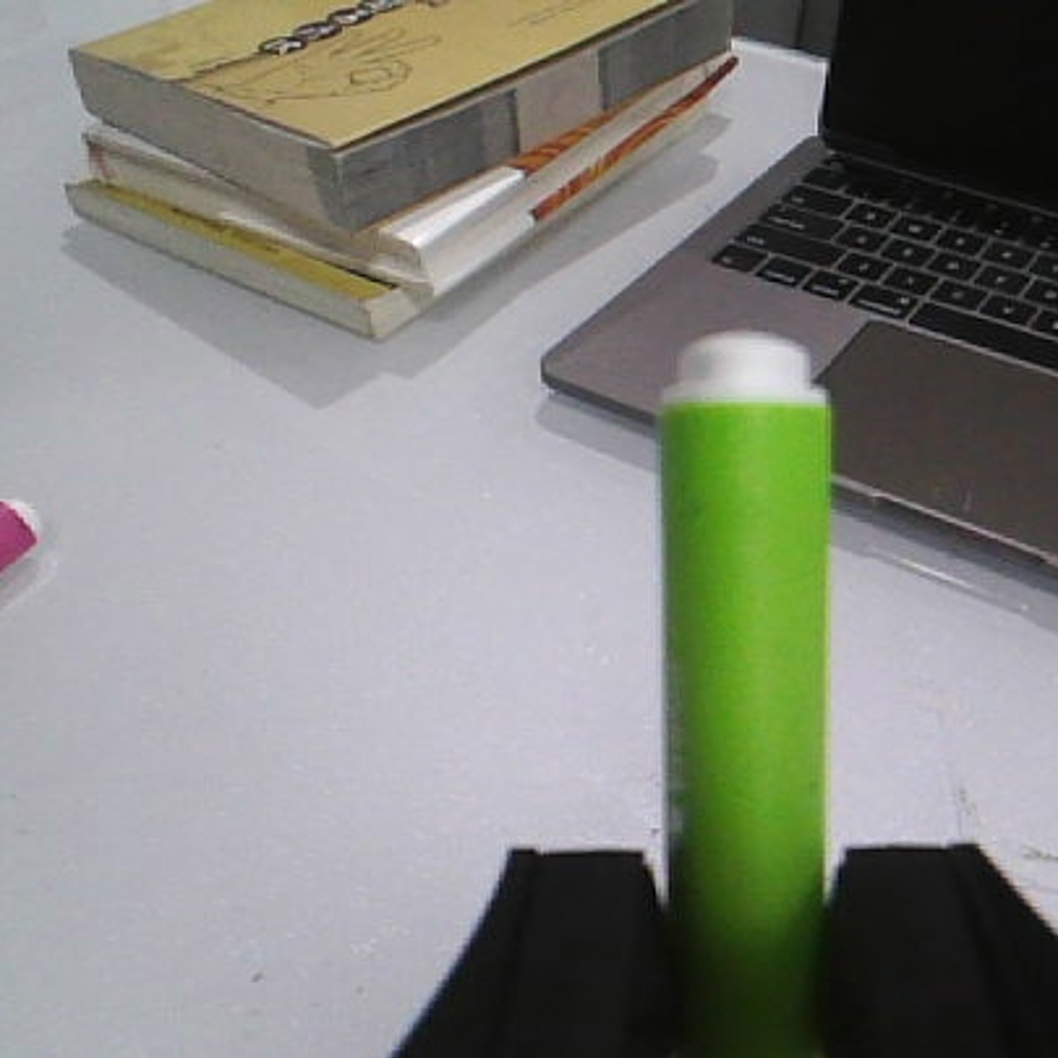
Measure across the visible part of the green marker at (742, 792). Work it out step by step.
Actual size ≈ 1.3 cm
Edges: (670, 792), (824, 792)
Size in the image = 824 - 670 = 154 px
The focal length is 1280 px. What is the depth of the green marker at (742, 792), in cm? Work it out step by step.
Depth = focal length × actual size / size in the image = 1280 × 1.3 / 154 = 10.8 cm
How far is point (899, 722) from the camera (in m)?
0.33
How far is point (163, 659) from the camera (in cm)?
34.0
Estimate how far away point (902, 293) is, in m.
0.46
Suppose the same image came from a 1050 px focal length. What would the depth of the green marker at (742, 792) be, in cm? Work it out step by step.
Depth = focal length × actual size / size in the image = 1050 × 1.3 / 154 = 8.9 cm
